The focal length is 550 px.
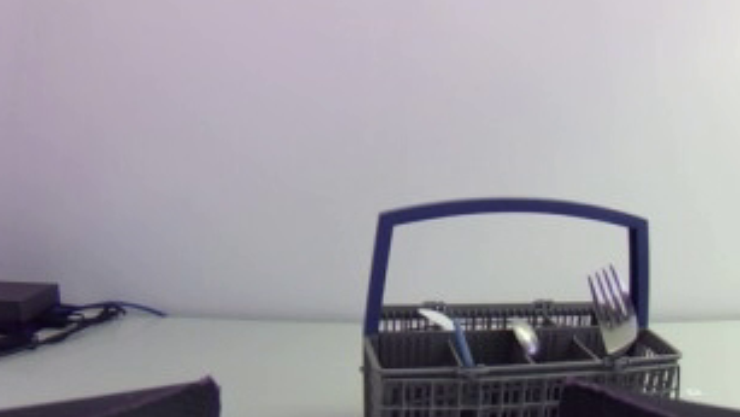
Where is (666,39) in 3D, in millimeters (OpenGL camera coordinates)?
(457, 274, -737)

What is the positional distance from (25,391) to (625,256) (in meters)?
0.844

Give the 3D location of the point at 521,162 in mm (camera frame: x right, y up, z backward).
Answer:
(219, 69, -770)

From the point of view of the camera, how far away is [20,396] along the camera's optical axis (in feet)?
1.587

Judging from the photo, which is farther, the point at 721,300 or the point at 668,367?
the point at 721,300

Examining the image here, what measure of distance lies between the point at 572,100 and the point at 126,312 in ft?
2.512

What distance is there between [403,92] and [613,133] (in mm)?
319

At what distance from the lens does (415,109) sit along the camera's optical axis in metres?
0.768

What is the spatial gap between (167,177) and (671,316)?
2.731 feet

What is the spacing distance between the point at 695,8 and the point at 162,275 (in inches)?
37.52

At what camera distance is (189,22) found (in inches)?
30.15

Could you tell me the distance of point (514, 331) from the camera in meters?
0.382

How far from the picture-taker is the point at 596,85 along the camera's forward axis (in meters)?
0.751

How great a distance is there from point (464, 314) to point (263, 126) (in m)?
0.447

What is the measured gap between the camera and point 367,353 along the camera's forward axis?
36.0 centimetres

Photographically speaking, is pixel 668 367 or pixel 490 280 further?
pixel 490 280

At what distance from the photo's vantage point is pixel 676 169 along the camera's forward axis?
0.761 metres

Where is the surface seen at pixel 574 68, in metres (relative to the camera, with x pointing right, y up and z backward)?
(0.299, 0.211, -0.750)

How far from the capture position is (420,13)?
75.1 cm

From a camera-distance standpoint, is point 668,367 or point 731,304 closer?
point 668,367

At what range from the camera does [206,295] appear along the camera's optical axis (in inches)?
31.98
